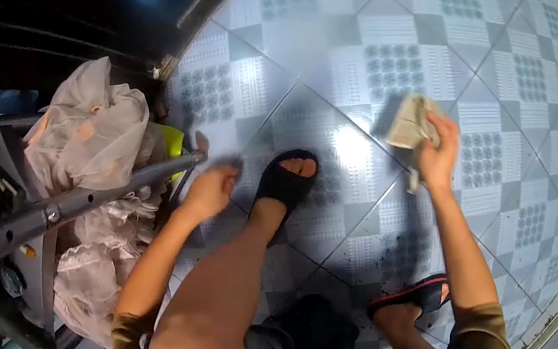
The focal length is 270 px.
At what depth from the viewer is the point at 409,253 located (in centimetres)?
57.5

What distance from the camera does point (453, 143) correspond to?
14.49 inches

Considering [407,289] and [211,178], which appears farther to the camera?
[407,289]

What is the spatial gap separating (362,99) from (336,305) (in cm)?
50.8

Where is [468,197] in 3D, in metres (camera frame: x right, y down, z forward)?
(0.462, 0.056, 0.531)

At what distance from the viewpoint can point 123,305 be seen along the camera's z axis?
0.31 metres

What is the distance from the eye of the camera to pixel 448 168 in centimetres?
35.6

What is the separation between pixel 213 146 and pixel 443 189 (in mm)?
483

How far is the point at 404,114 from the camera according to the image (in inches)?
16.55

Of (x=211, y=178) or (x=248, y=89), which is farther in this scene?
(x=248, y=89)

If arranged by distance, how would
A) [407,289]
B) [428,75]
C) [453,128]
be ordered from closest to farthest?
[453,128], [428,75], [407,289]

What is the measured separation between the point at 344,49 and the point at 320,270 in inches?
20.50

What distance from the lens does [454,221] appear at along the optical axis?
322 mm

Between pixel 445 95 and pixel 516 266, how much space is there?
1.945 feet

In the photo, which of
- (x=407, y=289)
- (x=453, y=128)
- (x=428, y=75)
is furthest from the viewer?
(x=407, y=289)

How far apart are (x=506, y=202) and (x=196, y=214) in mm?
747

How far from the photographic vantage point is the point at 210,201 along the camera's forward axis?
16.67 inches

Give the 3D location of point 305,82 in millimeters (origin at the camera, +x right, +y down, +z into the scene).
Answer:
(54, -200, 554)

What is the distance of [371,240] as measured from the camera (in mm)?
587

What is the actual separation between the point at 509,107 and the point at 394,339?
2.137ft

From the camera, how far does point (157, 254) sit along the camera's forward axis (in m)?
0.37

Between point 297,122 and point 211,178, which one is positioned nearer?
point 211,178

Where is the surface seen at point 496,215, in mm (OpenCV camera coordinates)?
(571, 110, 523)
